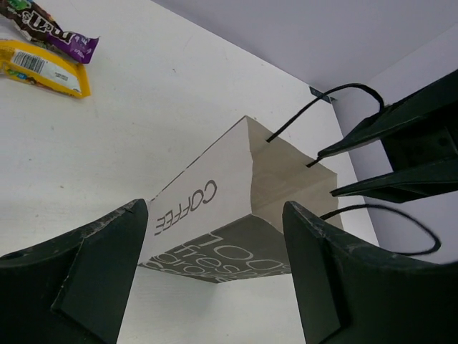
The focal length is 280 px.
**What's the along-axis gap between the gripper tips and the yellow packet in m?**
~0.239 meters

**How far from the tips of my gripper is the bag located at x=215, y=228 in m?**
~0.090 meters

**What is the lateral distance, with direction, from the gripper tips to the yellow packet in m?**
left 0.238 meters

